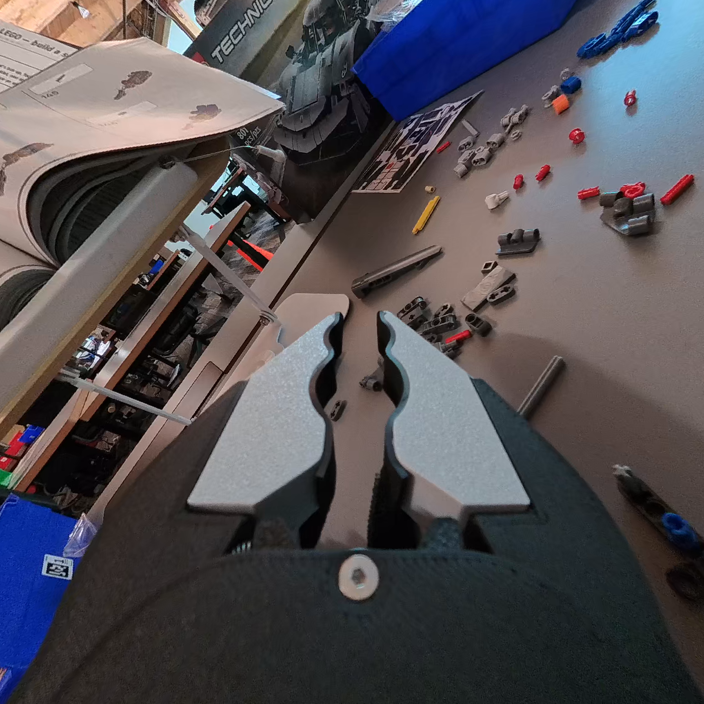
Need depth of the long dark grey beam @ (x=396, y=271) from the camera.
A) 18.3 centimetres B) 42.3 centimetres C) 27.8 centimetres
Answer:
C)
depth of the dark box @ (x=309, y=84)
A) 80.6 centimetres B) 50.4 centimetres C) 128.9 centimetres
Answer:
B)
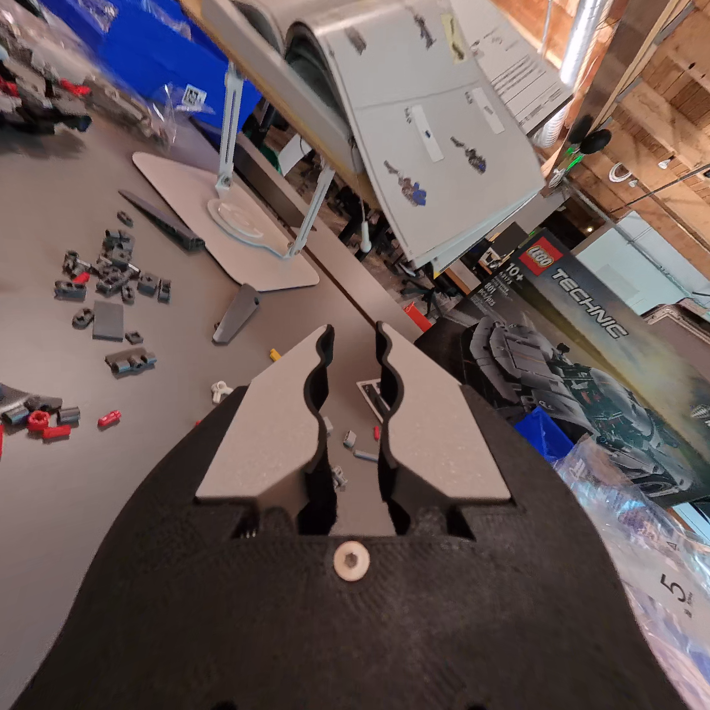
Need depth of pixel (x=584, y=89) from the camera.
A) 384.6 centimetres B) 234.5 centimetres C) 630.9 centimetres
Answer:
A)
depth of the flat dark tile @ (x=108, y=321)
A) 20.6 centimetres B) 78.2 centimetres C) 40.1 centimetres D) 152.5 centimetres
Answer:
A)
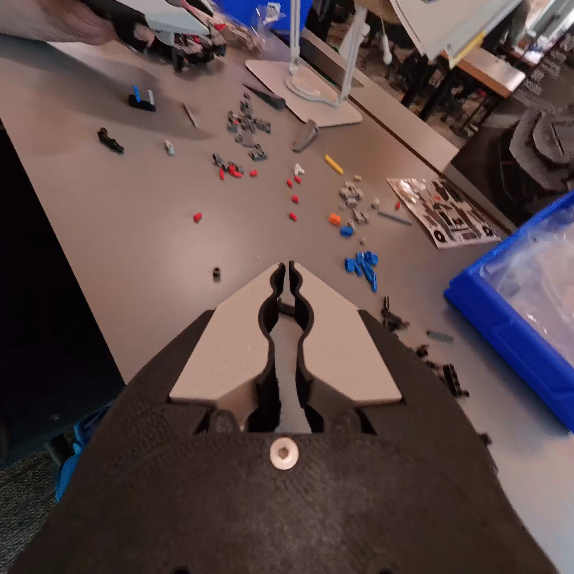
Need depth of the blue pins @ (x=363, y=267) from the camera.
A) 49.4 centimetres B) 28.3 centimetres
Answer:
B)
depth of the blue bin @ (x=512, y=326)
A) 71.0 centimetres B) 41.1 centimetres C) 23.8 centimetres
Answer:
C)
